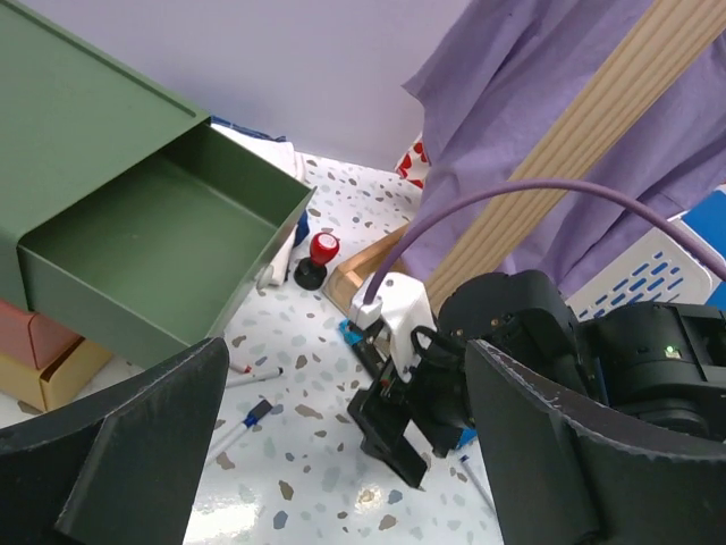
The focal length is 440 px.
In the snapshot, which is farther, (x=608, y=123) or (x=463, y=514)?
(x=463, y=514)

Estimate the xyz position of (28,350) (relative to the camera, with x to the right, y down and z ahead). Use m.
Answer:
(-0.229, 0.050, 0.293)

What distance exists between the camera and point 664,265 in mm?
483

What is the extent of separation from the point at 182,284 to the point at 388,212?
0.49 meters

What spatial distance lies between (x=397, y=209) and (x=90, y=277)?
0.56m

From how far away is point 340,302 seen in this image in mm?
572

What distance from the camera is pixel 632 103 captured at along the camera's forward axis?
32.7 cm

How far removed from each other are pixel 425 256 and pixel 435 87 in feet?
0.68

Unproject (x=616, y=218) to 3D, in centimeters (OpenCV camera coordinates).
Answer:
(33.5, -7.8, 59.7)

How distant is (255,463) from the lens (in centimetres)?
41.5

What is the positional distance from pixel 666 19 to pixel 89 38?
26.13 inches

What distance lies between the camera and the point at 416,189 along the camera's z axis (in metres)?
0.86

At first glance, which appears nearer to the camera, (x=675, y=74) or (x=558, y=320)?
(x=558, y=320)

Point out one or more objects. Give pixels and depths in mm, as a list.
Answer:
- red-topped stamp [321, 254]: 541 mm

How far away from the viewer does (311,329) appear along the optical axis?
542 mm

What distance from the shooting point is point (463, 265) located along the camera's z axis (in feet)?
1.52

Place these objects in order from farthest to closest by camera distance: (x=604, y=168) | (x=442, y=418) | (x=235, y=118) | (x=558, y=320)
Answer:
(x=235, y=118)
(x=604, y=168)
(x=442, y=418)
(x=558, y=320)

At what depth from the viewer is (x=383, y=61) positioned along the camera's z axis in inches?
27.74
